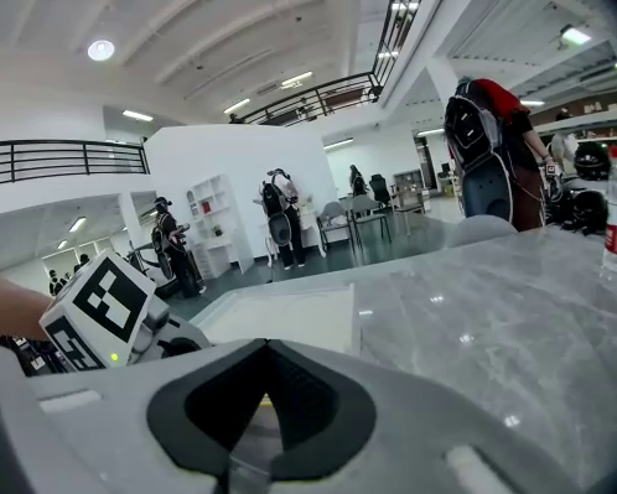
[request] Which object lies further away from the lens, point (379, 279) or point (195, 336)?
[reply] Point (379, 279).
[request] How far does the camera sit from point (305, 154)?
[reply] 3.03 meters.
[request] what is distance of point (140, 152) to the camera
[reply] 3.19 meters.
